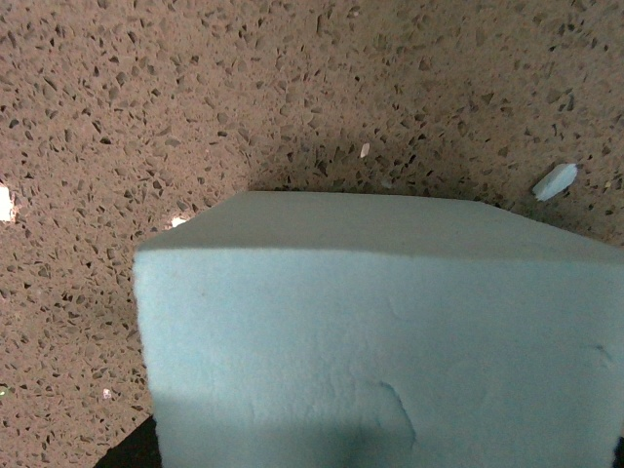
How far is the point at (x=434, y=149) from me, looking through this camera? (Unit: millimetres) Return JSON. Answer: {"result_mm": 97}
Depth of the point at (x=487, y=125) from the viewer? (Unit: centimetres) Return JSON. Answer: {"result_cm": 9.5}
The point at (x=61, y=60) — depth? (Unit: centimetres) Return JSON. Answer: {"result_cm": 9.8}
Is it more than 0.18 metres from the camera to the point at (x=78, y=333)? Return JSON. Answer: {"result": false}
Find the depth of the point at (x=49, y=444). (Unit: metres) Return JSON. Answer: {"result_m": 0.122}
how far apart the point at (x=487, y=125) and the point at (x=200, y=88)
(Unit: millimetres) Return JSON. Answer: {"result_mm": 72}
